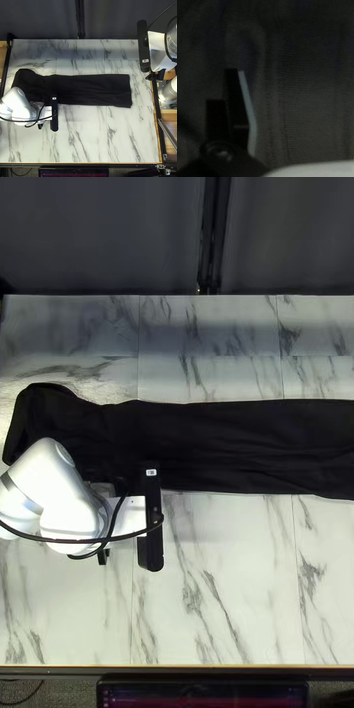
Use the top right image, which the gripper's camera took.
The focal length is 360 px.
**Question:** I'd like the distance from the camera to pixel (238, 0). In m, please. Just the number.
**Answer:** 0.166

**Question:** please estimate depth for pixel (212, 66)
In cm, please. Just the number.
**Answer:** 17.6

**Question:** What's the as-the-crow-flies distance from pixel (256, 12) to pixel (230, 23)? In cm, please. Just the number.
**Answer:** 1.3

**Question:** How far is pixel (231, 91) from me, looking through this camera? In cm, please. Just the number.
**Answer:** 12.4

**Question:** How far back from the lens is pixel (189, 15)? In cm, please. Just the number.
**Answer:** 16.9

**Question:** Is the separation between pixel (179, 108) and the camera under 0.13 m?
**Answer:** No

